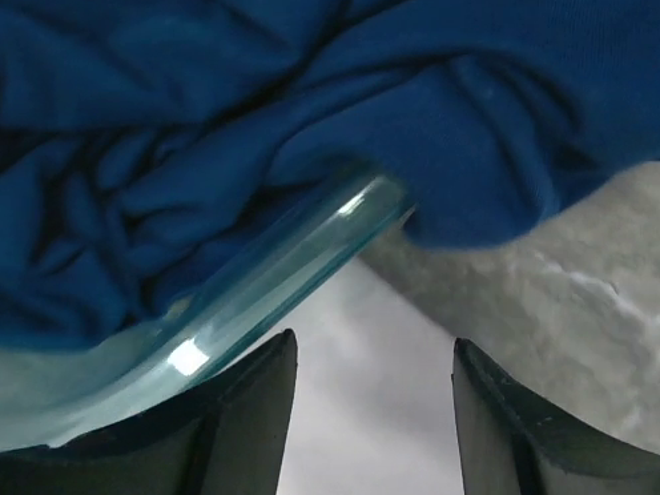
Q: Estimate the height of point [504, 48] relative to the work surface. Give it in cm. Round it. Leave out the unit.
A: 10
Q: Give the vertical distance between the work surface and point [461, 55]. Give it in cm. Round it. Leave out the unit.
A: 9
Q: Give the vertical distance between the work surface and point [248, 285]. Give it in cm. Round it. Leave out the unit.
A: 7
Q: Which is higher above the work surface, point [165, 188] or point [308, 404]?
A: point [165, 188]
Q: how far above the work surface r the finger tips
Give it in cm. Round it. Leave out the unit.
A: 6
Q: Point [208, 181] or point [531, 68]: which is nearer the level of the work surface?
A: point [208, 181]
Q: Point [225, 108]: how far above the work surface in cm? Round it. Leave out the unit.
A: 6
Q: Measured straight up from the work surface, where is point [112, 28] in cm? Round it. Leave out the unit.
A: 6
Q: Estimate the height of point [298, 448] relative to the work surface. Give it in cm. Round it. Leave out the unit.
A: 0
